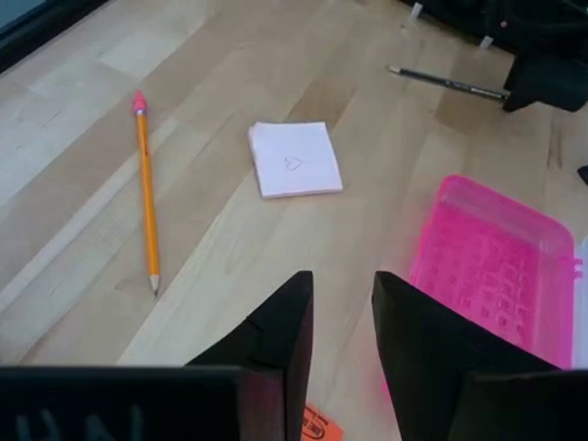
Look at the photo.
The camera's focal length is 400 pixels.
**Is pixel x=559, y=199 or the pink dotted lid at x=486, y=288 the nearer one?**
The closer one is the pink dotted lid at x=486, y=288.

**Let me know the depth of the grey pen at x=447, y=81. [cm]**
I'd estimate 49.2 centimeters.

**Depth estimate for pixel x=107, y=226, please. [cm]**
Pixel x=107, y=226 sits about 31.2 centimeters away.

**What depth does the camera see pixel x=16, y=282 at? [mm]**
About 278 millimeters from the camera.

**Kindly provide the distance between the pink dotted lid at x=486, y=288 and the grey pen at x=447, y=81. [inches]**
Around 10.9 inches, point to point.

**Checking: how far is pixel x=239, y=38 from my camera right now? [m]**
0.457 meters, roughly.

